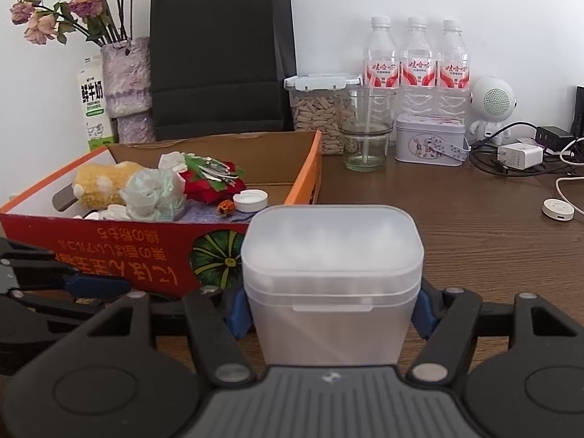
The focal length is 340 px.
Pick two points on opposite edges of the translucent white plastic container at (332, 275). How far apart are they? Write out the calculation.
Actual size ≈ 5.5 cm
Opposite edges: (243, 285), (420, 285)
Size in the image = 420 - 243 = 177 px
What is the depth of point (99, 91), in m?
0.566
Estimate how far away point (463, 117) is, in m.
0.552
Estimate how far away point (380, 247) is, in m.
0.102
